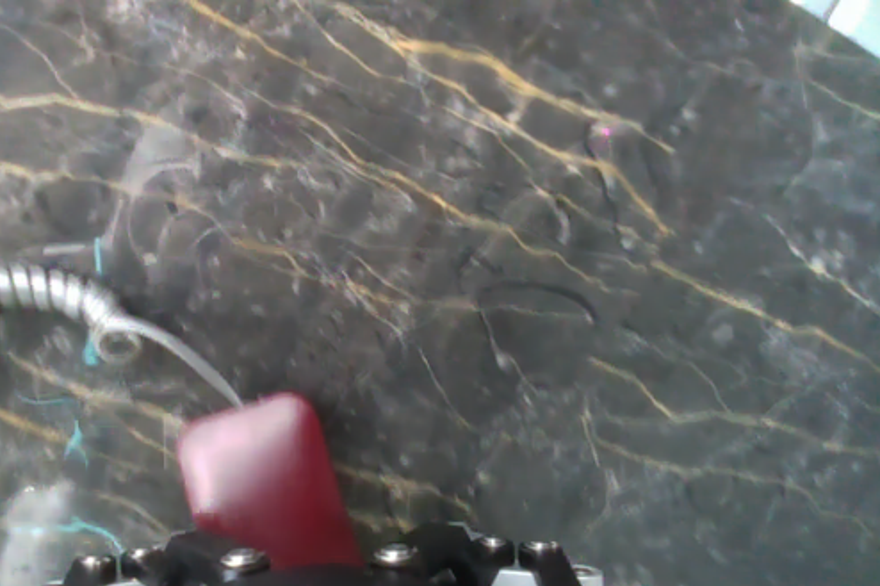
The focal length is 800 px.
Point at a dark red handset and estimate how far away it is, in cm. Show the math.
Location: (262, 490)
Edge pixels: (195, 519), (334, 474)
Apparent size = sqrt((334 - 195)^2 + (519 - 474)^2) = 146 px
Real size ≈ 4.6 cm
Distance = focal length * real size / apparent size = 800 * 4.6 / 146 = 25.2 cm
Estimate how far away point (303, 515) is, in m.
0.256
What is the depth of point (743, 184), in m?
0.281
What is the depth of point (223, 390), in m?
0.258
